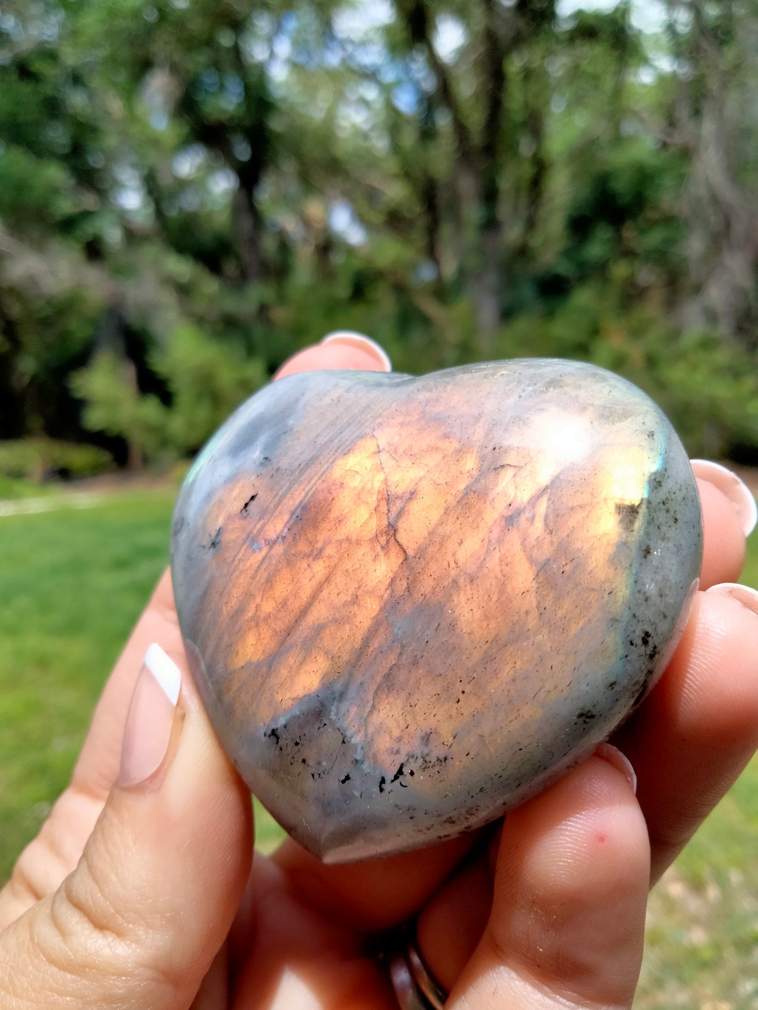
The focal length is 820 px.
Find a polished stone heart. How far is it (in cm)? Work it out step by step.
Pixel: (431, 587)
Edge pixels: (212, 720), (677, 442)
Span in pixels = √((677 - 212)² + (720 - 442)²) = 542 px
Actual span ≈ 6.6 cm
Depth = focal length · actual span / span in pixels = 820 · 6.6 / 542 = 10.0 cm
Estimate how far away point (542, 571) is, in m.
0.095
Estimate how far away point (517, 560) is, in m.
0.096
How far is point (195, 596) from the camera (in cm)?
11.1
